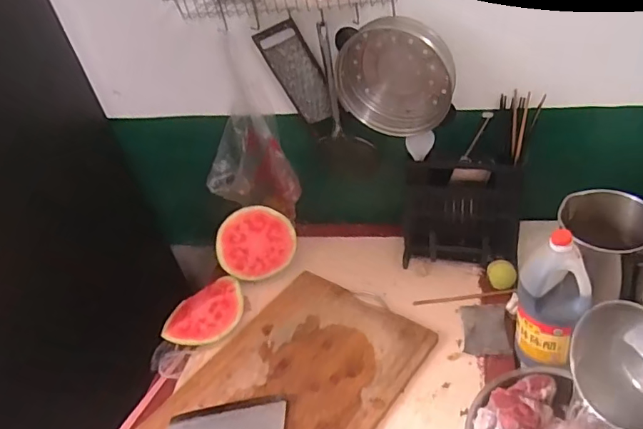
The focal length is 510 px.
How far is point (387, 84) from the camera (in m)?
0.955
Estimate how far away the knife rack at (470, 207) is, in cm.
110.4
